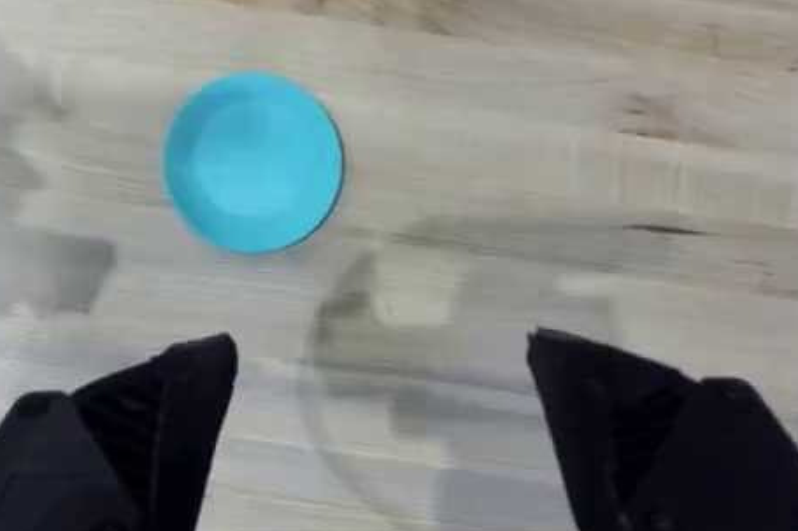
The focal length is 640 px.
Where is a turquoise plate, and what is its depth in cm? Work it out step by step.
Pixel: (251, 148)
Edges: (163, 162), (342, 162)
Span in pixels = 342 - 163 = 179 px
Physical span ≈ 11.5 cm
Distance from the camera = focal length * physical span / span in pixels = 640 * 11.5 / 179 = 41.1 cm
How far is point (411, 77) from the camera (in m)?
0.41
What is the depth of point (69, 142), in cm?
41.8
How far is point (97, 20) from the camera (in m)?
0.41
